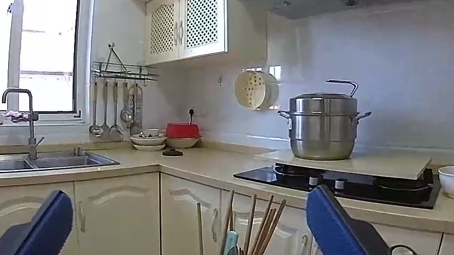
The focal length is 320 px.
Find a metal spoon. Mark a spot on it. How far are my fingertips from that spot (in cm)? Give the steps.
Where the fingertips would meet: at (192, 190), depth ≈ 12.9 cm
Metal spoon: at (114, 136), depth ≈ 188.8 cm
Forward = object depth − fingertip depth = 188.8 − 12.9 = 175.9 cm
Right of the fingertips ≈ -45.2 cm
Down from the fingertips ≈ 16.4 cm
Total distance = √(forward² + right² + down²) = √(175.9² + (-45.2)² + 16.4²) = 182.4 cm
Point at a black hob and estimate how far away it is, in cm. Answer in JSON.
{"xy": [420, 192], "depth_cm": 77.3}
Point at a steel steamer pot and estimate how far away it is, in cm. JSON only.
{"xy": [323, 122], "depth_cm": 104.9}
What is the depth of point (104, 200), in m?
1.268
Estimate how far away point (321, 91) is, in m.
1.414
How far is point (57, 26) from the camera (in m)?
1.788
